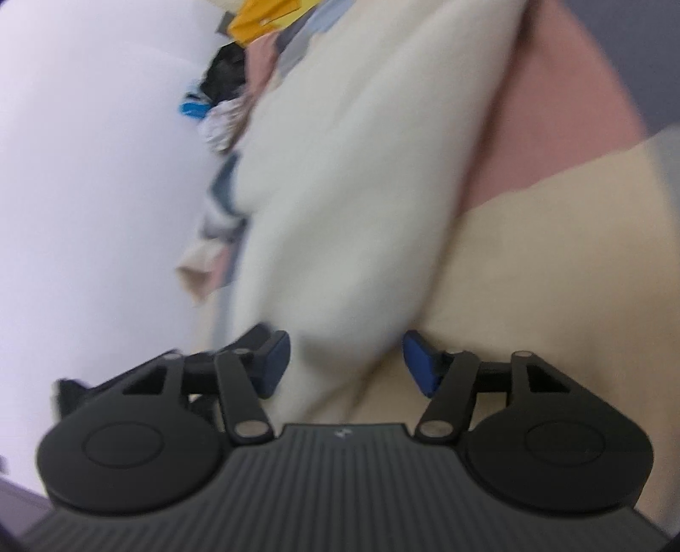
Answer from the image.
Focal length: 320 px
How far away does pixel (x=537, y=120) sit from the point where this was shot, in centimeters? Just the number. 13.6
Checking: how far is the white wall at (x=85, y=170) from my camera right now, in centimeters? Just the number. 87.6
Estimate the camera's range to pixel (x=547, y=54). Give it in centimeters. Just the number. 13.3
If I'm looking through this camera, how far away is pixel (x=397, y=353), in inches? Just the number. 6.6
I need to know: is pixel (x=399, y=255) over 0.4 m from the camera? no
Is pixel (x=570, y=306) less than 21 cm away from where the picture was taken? yes
